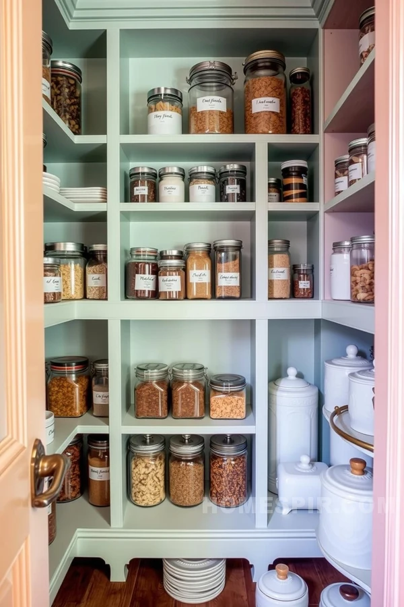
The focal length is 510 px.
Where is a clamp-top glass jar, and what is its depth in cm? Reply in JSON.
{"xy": [211, 98], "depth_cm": 153.6}
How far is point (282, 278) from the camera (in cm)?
157.2
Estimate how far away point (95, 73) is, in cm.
174.2
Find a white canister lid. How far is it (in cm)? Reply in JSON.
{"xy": [282, 584], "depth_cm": 134.2}
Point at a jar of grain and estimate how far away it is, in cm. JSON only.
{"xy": [265, 93], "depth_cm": 151.6}
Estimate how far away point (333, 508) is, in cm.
117.2
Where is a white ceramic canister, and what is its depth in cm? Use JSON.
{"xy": [291, 422], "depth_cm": 160.6}
